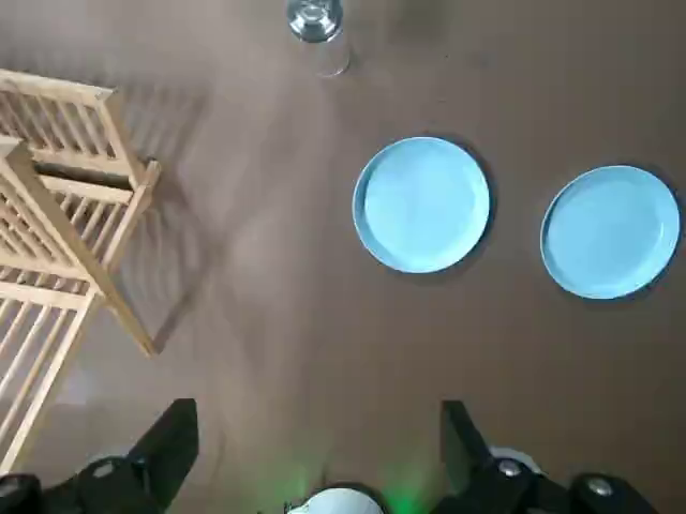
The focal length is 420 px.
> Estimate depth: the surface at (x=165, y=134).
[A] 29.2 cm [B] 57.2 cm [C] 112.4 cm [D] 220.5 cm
B
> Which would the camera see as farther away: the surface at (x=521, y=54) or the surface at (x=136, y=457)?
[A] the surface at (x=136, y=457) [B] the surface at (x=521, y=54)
B
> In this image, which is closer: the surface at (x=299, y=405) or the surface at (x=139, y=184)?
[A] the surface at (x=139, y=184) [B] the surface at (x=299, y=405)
A
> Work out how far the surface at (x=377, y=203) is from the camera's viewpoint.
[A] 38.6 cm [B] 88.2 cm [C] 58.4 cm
C
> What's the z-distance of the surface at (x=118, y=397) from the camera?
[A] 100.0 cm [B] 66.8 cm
B
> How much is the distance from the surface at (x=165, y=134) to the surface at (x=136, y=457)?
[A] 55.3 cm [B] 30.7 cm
A
